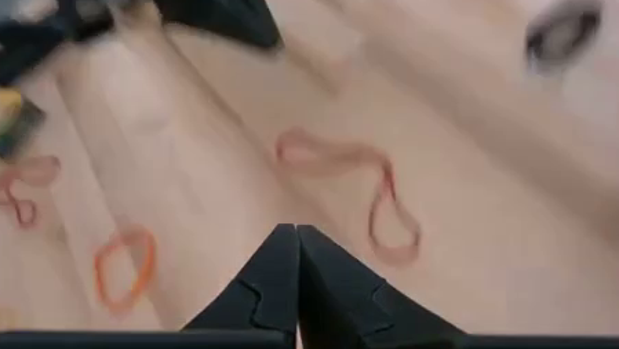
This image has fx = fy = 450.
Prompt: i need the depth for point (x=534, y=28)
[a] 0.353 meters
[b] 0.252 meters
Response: a

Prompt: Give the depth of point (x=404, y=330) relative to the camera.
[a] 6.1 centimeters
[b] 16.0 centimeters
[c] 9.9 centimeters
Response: a

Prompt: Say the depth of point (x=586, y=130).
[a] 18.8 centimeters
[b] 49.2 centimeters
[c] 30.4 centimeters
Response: c

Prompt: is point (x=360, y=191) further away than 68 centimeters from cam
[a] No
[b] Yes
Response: a

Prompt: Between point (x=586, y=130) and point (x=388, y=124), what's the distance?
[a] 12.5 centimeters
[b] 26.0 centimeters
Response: a

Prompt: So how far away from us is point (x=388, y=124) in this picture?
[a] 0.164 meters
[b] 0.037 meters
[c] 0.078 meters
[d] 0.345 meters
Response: d

